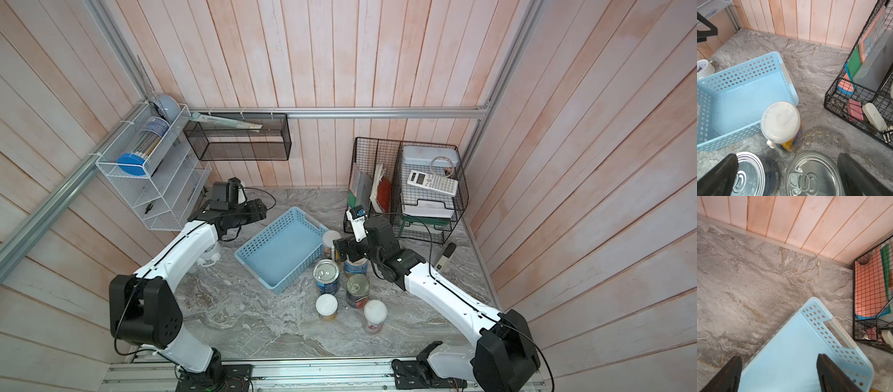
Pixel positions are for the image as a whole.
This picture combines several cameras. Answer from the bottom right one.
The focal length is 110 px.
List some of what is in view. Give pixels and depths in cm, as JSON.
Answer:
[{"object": "light blue perforated plastic basket", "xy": [787, 353], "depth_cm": 26.8}]

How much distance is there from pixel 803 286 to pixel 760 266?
0.143 m

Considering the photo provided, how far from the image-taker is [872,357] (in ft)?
1.248

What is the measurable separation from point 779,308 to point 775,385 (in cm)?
16.2

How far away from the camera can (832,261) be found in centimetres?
44.3

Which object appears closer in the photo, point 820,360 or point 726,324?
point 820,360

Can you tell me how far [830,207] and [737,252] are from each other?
0.871 ft

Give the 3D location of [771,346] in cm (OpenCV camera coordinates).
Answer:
(-5.7, 11.8, 25.8)

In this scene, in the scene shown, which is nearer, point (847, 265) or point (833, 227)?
point (833, 227)

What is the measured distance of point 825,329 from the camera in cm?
29.3

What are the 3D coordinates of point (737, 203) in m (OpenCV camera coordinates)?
(-0.144, -0.213, 0.259)

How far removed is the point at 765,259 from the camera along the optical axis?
0.323 meters

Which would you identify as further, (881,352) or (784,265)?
(881,352)

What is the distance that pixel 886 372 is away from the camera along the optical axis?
1.269 feet

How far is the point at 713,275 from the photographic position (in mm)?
246

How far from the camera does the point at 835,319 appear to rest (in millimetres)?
261

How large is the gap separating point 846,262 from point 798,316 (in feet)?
1.036

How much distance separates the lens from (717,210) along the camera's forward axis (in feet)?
0.882
